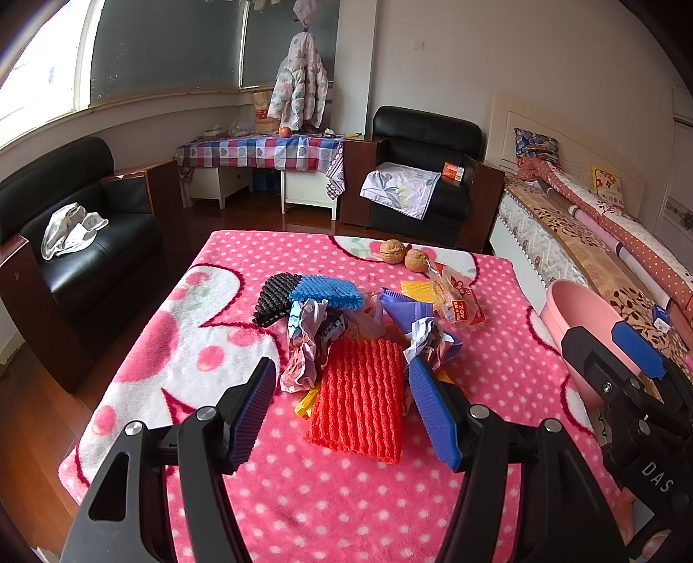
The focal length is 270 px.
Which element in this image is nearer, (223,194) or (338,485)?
(338,485)

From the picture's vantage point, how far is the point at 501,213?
1.257 meters

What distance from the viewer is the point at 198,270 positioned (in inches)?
13.21

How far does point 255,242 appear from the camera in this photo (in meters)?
0.400

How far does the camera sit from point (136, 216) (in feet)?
2.758

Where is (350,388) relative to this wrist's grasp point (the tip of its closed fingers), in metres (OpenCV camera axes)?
(0.004, 0.032, 0.051)

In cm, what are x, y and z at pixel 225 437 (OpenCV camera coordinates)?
(-3.6, 4.3, 6.6)

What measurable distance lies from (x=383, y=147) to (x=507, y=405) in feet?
5.203

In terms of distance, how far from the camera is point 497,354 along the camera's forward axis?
0.266 metres

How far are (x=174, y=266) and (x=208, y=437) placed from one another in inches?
49.26

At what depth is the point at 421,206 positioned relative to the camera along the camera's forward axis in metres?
1.350

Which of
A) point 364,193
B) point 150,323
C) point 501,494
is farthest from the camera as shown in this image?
point 364,193

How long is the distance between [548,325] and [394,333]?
24.6 cm

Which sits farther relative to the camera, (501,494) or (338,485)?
(338,485)

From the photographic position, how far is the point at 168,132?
4.392ft

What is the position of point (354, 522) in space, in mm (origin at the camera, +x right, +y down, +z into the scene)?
(7, 156, 133)

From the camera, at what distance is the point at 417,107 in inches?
63.89

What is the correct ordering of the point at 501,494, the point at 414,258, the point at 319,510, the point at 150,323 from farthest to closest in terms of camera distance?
1. the point at 414,258
2. the point at 150,323
3. the point at 319,510
4. the point at 501,494

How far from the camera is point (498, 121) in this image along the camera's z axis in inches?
54.95

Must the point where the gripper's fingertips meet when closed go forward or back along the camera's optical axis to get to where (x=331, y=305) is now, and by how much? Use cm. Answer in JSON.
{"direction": "forward", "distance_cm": 6.8}

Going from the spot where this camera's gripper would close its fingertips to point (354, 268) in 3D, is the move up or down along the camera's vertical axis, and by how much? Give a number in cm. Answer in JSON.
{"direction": "up", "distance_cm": 7.0}

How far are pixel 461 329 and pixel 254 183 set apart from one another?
2.249 meters

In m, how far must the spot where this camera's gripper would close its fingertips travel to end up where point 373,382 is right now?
0.065

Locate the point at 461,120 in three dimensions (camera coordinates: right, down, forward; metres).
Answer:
(0.859, -1.281, 1.528)

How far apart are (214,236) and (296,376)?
33.1cm

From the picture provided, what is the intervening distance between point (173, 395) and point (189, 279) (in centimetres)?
17.5

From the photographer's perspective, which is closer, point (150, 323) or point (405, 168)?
point (150, 323)
